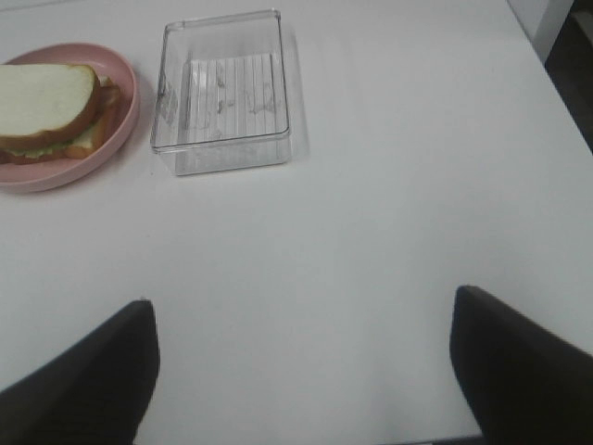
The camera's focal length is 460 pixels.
Pixel column 243, row 47 appears at a camera distance of 55.7 centimetres.
Looking at pixel column 210, row 91 and pixel column 192, row 374, what sits nearer the lens is pixel column 192, row 374.
A string stretched from pixel column 510, row 183 to pixel column 210, row 91 would measure 33.1 centimetres.
Relative to the camera, pixel column 370, row 202 sits at a depth of 43.0 centimetres.
